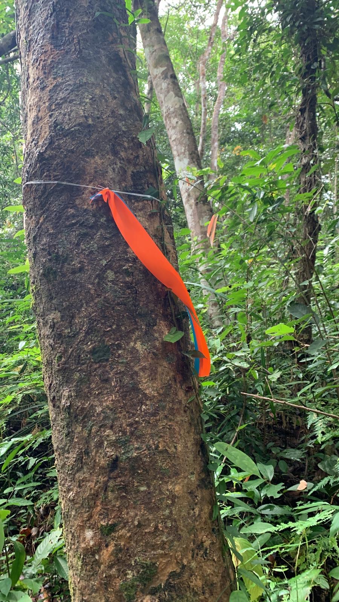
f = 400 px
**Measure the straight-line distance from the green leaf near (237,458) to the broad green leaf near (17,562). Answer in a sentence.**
Taking depth into account, the green leaf near (237,458) and the broad green leaf near (17,562) are 21.1 inches apart.

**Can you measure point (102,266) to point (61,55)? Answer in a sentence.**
The Euclidean distance from point (102,266) to point (61,55) measures 21.1 inches.

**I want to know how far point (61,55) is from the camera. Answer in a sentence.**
The camera sees point (61,55) at a depth of 37.6 inches.

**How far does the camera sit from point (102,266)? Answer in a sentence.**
The distance from the camera to point (102,266) is 33.8 inches.

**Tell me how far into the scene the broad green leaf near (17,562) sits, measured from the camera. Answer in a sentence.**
By my estimate, the broad green leaf near (17,562) is 34.2 inches from the camera.

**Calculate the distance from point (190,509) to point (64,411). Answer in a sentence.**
From point (190,509) to point (64,411) it is 12.4 inches.

